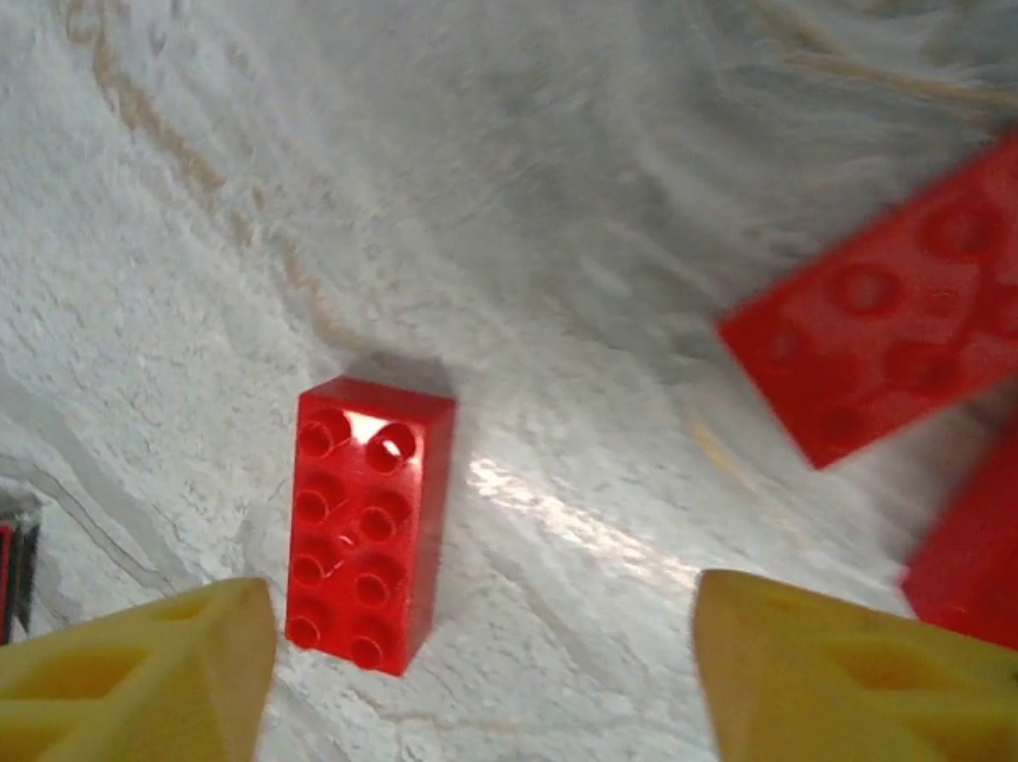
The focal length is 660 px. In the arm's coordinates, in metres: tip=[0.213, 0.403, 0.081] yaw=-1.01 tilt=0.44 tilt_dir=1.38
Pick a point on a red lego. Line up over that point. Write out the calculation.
Red lego: pixel (371, 441)
Spot straight below the gripper: (572, 474)
Error right in the picture ≈ -0.039 m
Error up in the picture ≈ 0.011 m
Picture right, in the arm's axes = (cos(yaw), sin(yaw)) = (cos(-1.01), sin(-1.01)) = (0.532, -0.847)
Picture up, in the arm's axes = (-sin(yaw), cos(yaw)) = (0.847, 0.532)
Move = error right × picture right + error up × picture up = -0.039 × (0.532, -0.847) + 0.011 × (0.847, 0.532) = (-0.011, 0.039) m
Goal = tip + move = (0.213, 0.403) + (-0.011, 0.039) = (0.202, 0.442) m
Distance to move = √((-0.011)² + 0.039²) = 0.041 m
Lined up before moving (within 0.02 m)? 0.041 ≥ 0.02, so no
